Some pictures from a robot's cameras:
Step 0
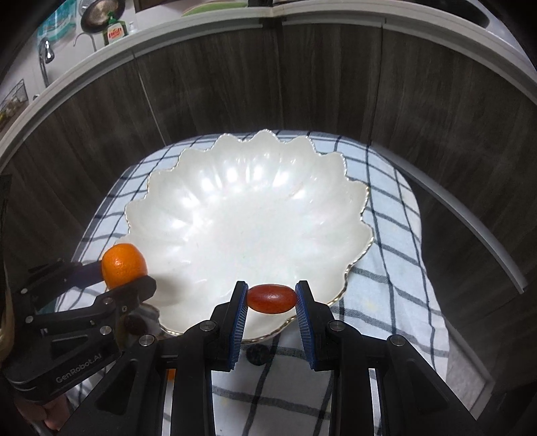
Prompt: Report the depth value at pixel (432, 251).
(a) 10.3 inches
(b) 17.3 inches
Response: b

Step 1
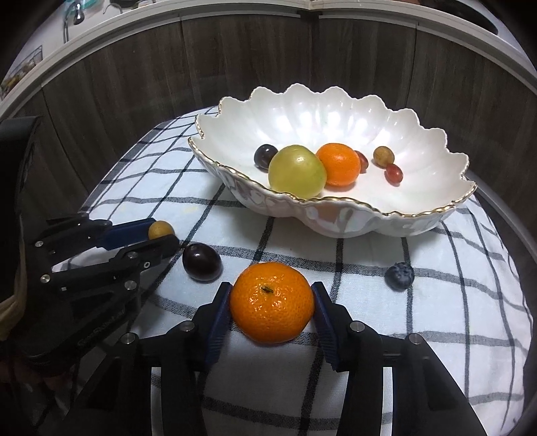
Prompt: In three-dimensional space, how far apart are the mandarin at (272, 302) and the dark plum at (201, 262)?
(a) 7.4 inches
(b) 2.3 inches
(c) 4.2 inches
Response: b

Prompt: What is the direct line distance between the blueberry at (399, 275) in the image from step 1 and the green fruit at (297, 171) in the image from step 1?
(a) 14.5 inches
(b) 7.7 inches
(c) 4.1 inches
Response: c

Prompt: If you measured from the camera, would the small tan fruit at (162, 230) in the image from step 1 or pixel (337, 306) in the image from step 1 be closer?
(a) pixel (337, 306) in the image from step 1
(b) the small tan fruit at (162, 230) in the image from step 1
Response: a

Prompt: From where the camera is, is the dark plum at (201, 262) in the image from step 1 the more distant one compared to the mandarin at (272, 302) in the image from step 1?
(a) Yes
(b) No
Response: a

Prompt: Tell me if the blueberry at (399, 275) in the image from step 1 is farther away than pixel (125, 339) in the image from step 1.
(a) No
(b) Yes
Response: b

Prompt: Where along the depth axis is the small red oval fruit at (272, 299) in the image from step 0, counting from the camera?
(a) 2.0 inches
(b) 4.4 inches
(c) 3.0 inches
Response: b

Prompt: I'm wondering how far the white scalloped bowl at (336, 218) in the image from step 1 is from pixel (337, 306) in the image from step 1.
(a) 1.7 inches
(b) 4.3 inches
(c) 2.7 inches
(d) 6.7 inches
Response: a

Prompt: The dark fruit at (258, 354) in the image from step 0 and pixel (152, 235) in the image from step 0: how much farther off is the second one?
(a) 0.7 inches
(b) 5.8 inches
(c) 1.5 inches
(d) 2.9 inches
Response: d

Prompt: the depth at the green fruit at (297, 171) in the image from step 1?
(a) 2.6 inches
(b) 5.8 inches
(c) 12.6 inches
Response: b

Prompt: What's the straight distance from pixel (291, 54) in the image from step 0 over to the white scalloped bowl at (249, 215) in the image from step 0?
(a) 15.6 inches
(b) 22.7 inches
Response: b

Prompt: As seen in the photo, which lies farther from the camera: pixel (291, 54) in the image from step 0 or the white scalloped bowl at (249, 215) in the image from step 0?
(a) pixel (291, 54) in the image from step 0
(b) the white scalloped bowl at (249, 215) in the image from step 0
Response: a

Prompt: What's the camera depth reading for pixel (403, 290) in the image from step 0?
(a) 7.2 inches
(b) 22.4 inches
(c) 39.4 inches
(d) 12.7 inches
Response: a

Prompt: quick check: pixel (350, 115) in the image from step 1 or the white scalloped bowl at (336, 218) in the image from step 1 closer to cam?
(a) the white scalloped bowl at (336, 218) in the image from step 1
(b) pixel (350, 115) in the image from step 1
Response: a

